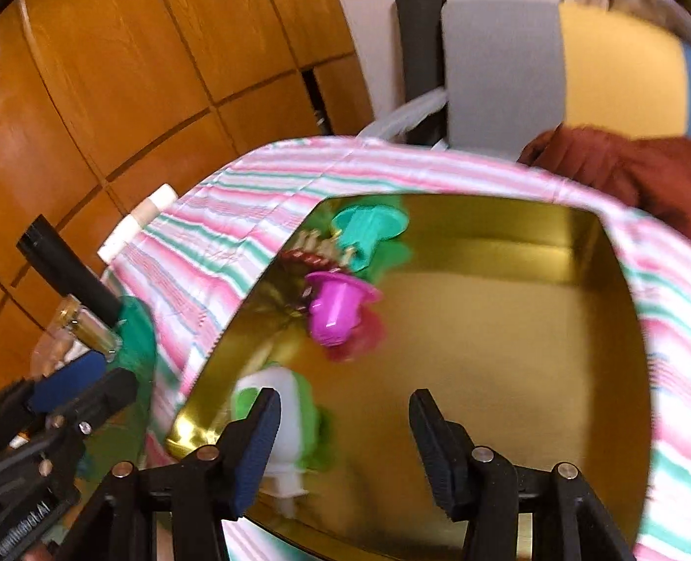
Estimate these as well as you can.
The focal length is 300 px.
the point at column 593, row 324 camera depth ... 175 millimeters
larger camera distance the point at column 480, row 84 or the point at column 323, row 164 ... The point at column 480, row 84
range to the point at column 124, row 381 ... 108 millimeters
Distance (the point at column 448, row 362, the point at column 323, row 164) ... 419 millimeters
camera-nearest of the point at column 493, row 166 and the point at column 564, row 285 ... The point at column 564, row 285
